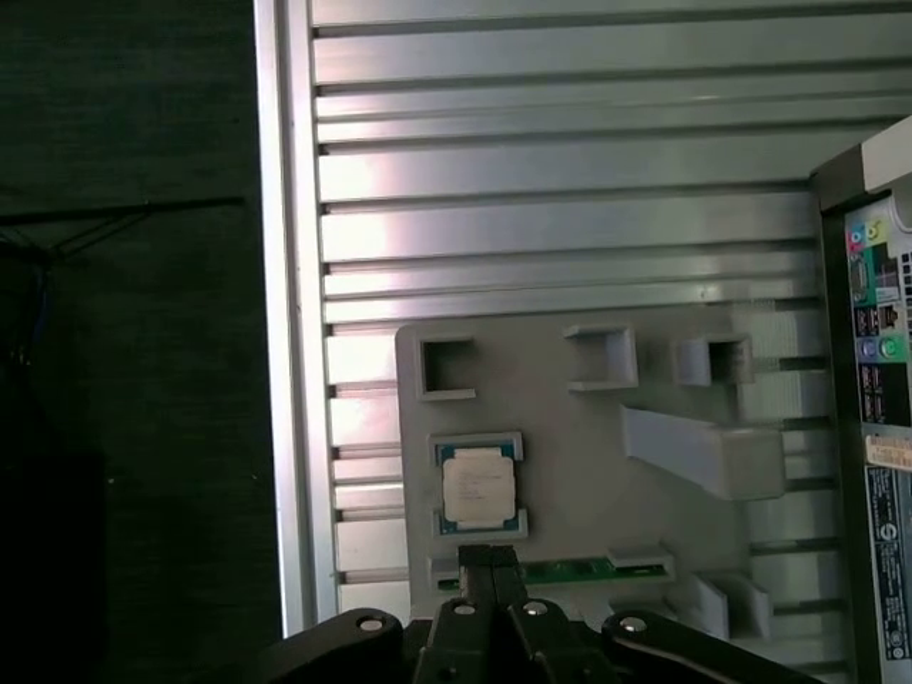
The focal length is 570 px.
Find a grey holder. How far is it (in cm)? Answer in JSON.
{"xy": [736, 463], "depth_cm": 22.2}
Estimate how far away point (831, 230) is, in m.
0.356
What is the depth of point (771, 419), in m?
0.369
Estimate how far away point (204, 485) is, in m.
1.187
